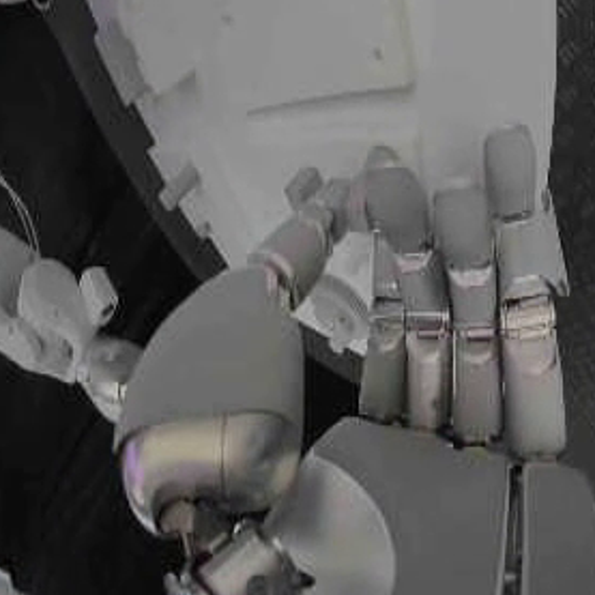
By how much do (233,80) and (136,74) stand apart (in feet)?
0.409

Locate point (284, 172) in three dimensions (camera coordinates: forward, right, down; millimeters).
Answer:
(171, -9, -60)

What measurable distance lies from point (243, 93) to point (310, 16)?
6.6 centimetres

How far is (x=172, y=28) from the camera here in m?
0.149

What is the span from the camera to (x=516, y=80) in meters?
0.064

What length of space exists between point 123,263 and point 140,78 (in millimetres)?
1109

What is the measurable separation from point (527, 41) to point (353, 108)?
7.4 cm

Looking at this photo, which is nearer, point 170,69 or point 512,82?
point 512,82

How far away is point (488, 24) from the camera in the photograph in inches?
2.31

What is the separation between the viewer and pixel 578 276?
0.090 metres

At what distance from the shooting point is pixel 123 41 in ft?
0.603

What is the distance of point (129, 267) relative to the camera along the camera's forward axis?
116.2 cm

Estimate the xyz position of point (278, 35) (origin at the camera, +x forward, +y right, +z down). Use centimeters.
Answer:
(10.6, -1.2, -8.9)

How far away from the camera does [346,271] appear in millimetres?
211

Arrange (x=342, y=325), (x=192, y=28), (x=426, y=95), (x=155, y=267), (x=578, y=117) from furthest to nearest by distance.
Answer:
(x=155, y=267) → (x=342, y=325) → (x=192, y=28) → (x=426, y=95) → (x=578, y=117)

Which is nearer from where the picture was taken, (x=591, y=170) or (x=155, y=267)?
(x=591, y=170)

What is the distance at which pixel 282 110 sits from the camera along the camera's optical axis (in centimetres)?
14.4

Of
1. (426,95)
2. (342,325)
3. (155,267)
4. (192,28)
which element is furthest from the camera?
(155,267)

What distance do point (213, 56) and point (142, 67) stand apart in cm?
9.8

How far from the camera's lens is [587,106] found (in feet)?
0.175

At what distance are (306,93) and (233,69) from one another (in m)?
0.053

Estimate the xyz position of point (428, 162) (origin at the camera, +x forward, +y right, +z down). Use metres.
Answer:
(0.107, 0.053, -0.045)
